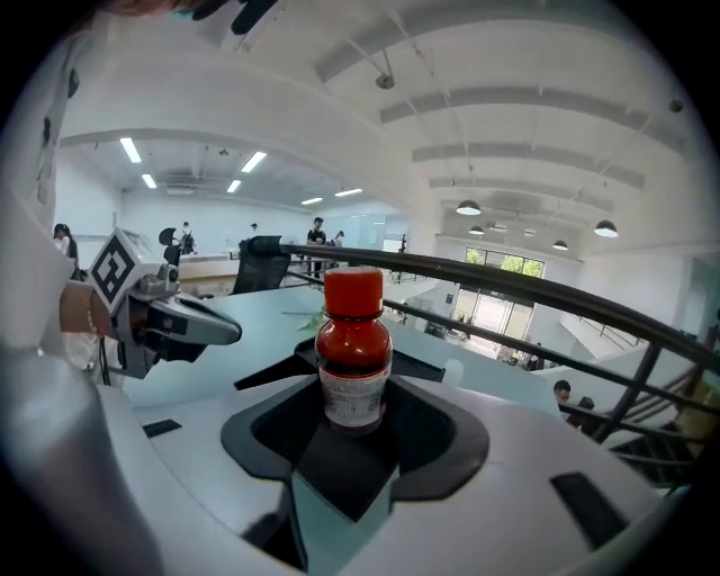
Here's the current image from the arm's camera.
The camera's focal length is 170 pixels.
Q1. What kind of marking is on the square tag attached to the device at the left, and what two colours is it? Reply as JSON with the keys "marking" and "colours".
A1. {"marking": "blocky fiducial-style pattern", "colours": ["black", "white"]}

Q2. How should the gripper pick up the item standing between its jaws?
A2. Close the jaws gently around its body, keep it upright, and avoid twisting the cap.

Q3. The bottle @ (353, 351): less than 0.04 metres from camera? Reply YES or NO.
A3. NO.

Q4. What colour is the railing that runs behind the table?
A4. The railing is black.

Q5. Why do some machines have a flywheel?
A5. A flywheel stores energy as it spins, which helps keep the machine's speed steady.

